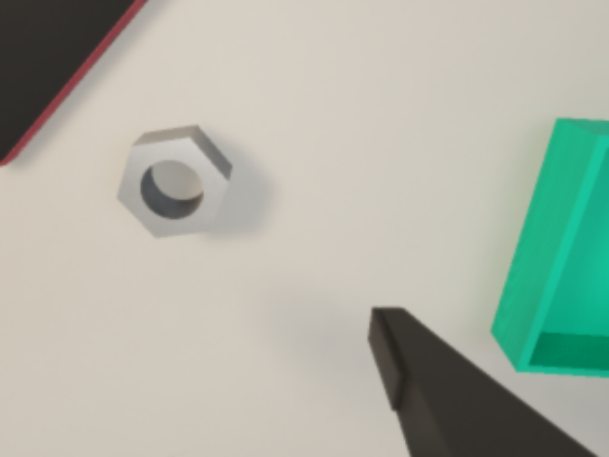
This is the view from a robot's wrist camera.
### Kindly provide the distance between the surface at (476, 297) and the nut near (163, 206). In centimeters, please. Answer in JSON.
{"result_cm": 14.8}

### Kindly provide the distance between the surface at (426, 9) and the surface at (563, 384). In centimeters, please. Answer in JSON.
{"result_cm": 19.5}

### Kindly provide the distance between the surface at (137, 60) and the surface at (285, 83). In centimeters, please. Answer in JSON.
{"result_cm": 5.7}

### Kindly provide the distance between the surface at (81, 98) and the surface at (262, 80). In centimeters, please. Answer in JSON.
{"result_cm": 7.2}

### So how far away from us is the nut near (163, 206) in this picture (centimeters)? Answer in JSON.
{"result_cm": 19.4}

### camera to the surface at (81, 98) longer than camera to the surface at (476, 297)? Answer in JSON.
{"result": false}

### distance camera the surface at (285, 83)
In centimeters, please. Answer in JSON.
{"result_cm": 18.7}

